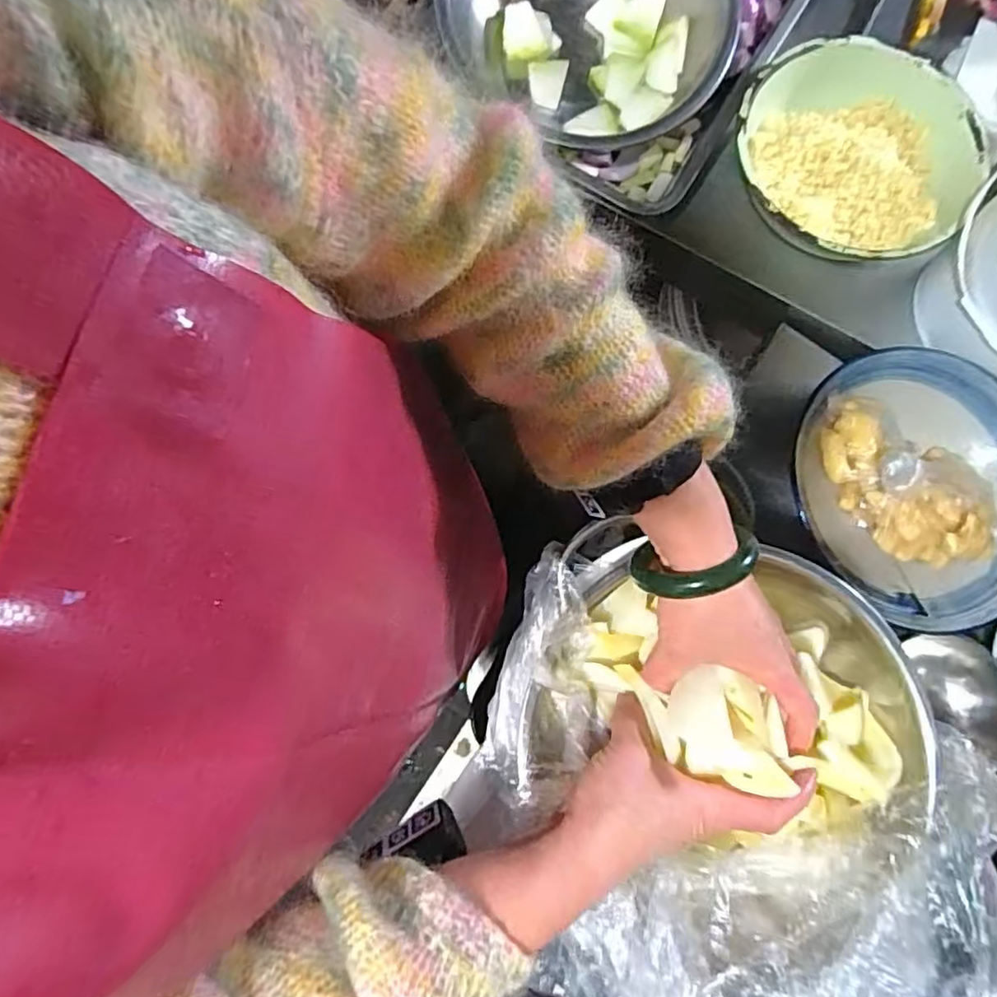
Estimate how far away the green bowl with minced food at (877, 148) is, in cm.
62.0
